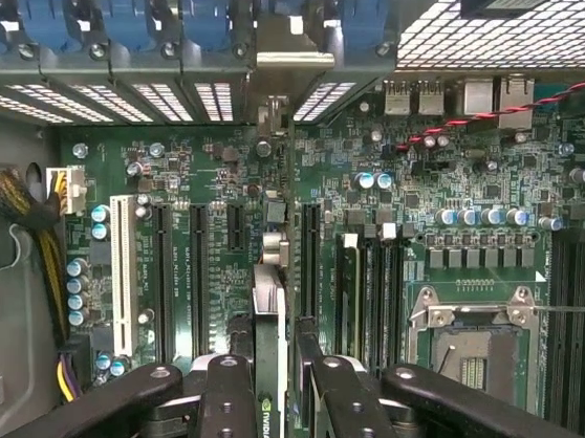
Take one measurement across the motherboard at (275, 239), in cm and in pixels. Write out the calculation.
Physical span ~ 27.9 cm
Edges: (65, 226), (562, 259)
Apparent span = sqrt((562 - 65)**2 + (259 - 226)**2) = 498 px
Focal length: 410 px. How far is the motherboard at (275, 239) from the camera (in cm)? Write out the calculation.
Distance from the camera = focal length * physical span / apparent span = 410 * 27.9 / 498 = 23.0 cm
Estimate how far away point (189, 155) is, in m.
0.227
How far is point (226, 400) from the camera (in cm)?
8.6
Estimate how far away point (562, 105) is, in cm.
22.4
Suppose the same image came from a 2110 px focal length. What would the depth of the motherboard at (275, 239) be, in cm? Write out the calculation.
Distance from the camera = focal length * physical span / apparent span = 2110 * 27.9 / 498 = 118.2 cm
